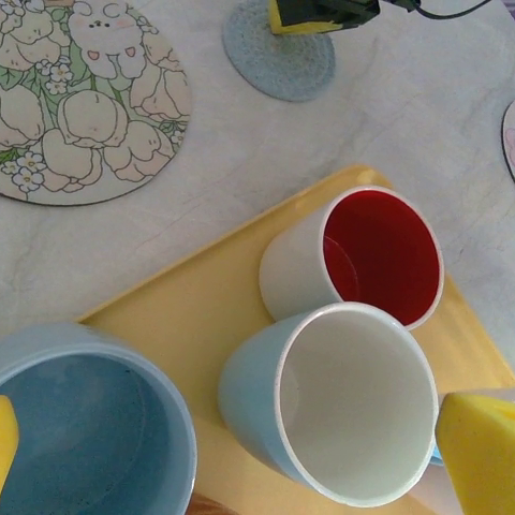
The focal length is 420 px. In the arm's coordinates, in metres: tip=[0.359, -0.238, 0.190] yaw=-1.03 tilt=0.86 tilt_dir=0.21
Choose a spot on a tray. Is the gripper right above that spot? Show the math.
Tray: pixel (170, 311)
Spot straight below the gripper: (127, 413)
Offset right in the image ≈ 0.024 m
Offset up in the image ≈ 0.059 m
Image right, in the arm's axes = (cos(yaw), sin(yaw)) = (cos(-1.03), sin(-1.03)) = (0.515, -0.857)
Image up, in the arm's axes = (-sin(yaw), cos(yaw)) = (0.857, 0.515)
Move = offset right × image right + offset up × image up = 0.024 × (0.515, -0.857) + 0.059 × (0.857, 0.515) = (0.063, 0.010) m
Target = tip + move = (0.359, -0.238) + (0.063, 0.010) = (0.422, -0.228) m
Distance to move = √(0.063² + 0.010²) = 0.064 m
Lined up (within 0.02 m)? 0.064 ≥ 0.02, so no
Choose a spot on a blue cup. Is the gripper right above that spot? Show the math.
Blue cup: pixel (84, 430)
Spot straight below the gripper: (127, 413)
Offset right in the image ≈ -0.021 m
Offset up in the image ≈ -0.008 m
Image right, in the arm's axes = (cos(yaw), sin(yaw)) = (cos(-1.03), sin(-1.03)) = (0.515, -0.857)
Image up, in the arm's axes = (-sin(yaw), cos(yaw)) = (0.857, 0.515)
Move = offset right × image right + offset up × image up = -0.021 × (0.515, -0.857) + (-0.008) × (0.857, 0.515) = (-0.018, 0.014) m
Target = tip + move = (0.359, -0.238) + (-0.018, 0.014) = (0.341, -0.224) m
Distance to move = √((-0.018)² + 0.014²) = 0.023 m
Lined up (within 0.02 m)? 0.023 ≥ 0.02, so no
